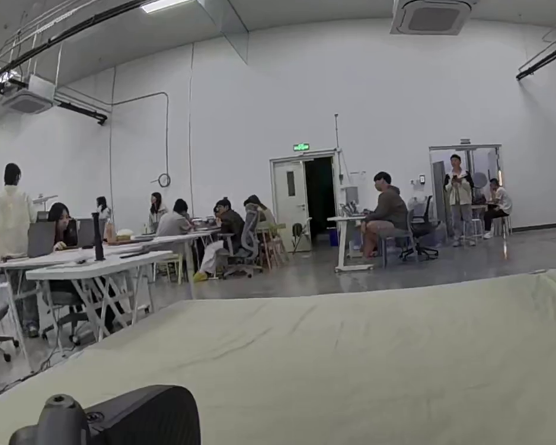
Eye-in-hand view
Camera distance of the surface at (423, 258) (meters)?
4.73m
Say the depth of the surface at (474, 74). In meters, please.
6.18m
The surface at (373, 132) — depth (meters)?
6.82m
Is it the case that the surface at (296, 272) lies farther from the camera than the surface at (434, 295)?
yes
For this photo, is the surface at (468, 189) or the surface at (496, 256) closer to the camera?
the surface at (496, 256)
